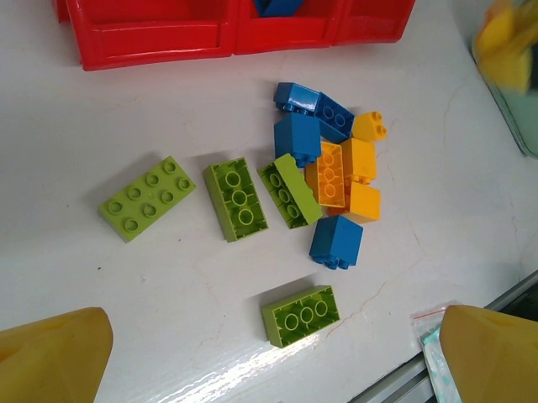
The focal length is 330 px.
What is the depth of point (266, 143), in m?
0.32
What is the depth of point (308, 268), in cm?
31.1
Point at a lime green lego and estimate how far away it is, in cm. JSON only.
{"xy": [296, 316], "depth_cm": 27.0}
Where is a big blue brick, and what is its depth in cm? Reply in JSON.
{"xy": [337, 239], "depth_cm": 29.5}
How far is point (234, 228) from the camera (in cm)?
26.1
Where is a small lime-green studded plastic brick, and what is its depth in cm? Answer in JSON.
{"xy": [140, 203], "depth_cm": 23.0}
